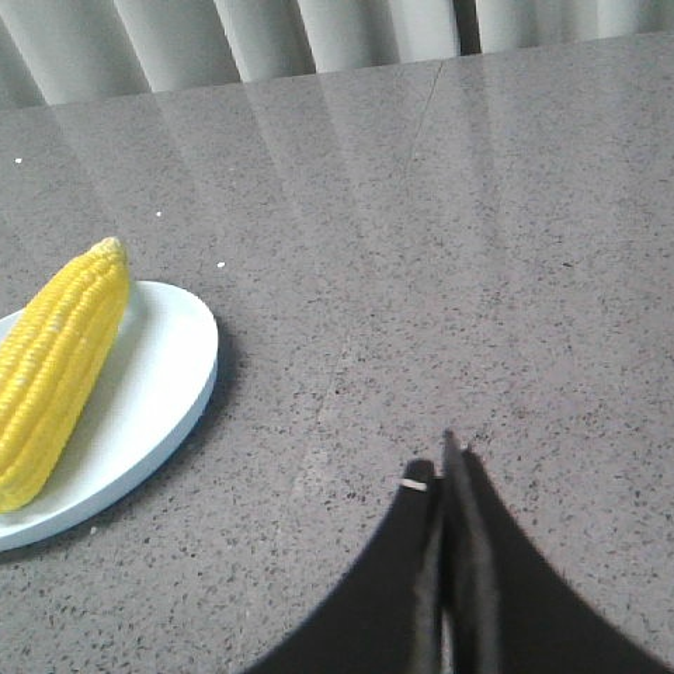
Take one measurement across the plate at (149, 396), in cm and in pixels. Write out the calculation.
Actual size ≈ 14.5 cm
Opposite edges: (52, 534), (197, 300)
Size in the image = √((197 − 52)² + (534 − 300)²) = 275 px
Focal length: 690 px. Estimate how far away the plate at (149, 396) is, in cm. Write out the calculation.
Depth = focal length × actual size / size in the image = 690 × 14.5 / 275 = 36.4 cm
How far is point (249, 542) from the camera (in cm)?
29.5
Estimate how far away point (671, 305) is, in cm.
36.2
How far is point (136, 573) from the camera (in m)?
0.293
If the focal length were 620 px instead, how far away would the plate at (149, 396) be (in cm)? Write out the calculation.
Depth = focal length × actual size / size in the image = 620 × 14.5 / 275 = 32.7 cm
